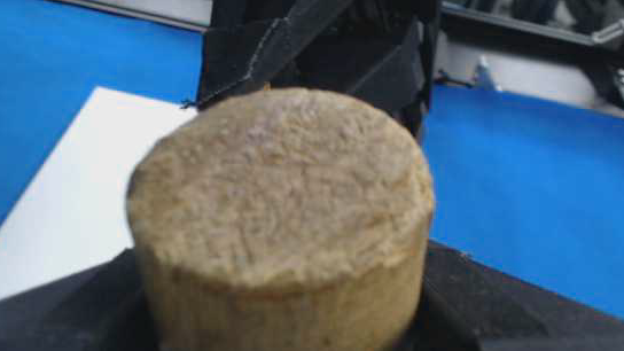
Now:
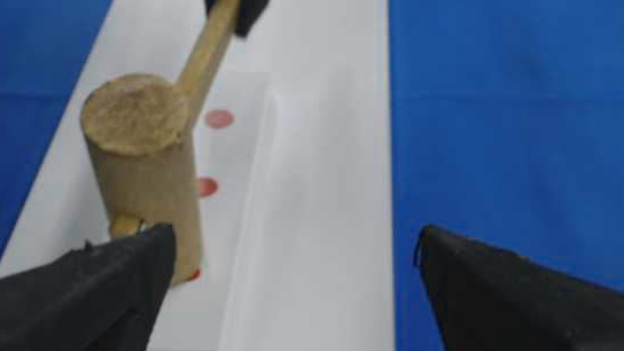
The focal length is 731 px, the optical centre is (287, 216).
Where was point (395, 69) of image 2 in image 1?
hidden
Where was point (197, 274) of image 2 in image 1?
out of view
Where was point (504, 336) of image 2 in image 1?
on the gripper
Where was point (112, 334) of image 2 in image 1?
on the gripper
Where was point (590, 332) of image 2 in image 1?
on the gripper
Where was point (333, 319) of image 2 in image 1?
out of view
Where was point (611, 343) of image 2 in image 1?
on the gripper
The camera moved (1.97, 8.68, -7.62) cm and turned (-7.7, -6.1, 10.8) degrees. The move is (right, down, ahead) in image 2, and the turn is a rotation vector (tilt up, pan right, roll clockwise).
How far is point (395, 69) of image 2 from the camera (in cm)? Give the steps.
Match in image 1: hidden, so can't triangulate
Estimated depth ≈ 53.6 cm
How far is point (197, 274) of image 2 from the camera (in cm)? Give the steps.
Match in image 1: out of view, so can't triangulate
Estimated depth ≈ 39.1 cm
